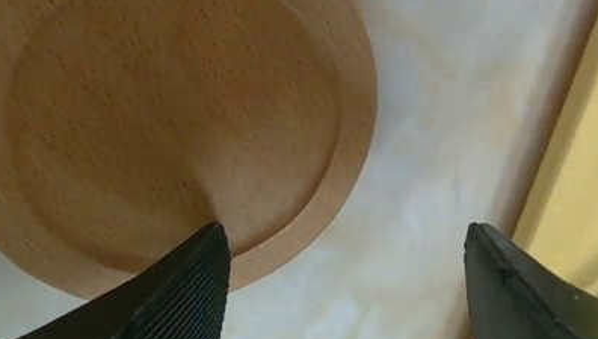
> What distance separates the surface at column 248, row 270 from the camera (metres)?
Approximately 0.162 metres.
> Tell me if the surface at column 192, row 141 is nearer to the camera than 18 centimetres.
Yes.
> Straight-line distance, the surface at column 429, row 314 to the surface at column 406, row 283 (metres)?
Best guess: 0.017 metres.
